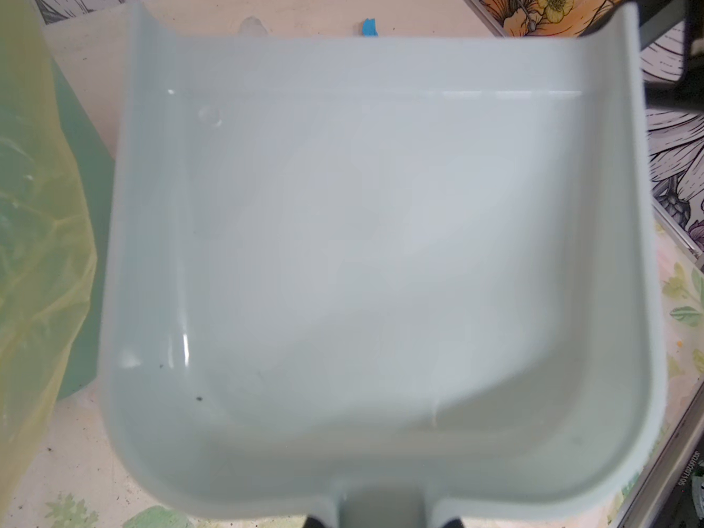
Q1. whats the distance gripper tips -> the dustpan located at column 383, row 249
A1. Something like 6.3 centimeters.

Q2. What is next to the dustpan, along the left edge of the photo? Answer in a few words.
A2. A translucent yellowish plastic bag.

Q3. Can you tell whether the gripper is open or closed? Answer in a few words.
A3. No, can't tell from this view.

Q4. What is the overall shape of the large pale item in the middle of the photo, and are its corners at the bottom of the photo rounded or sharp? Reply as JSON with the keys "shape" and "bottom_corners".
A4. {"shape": "roughly square", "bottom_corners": "rounded"}

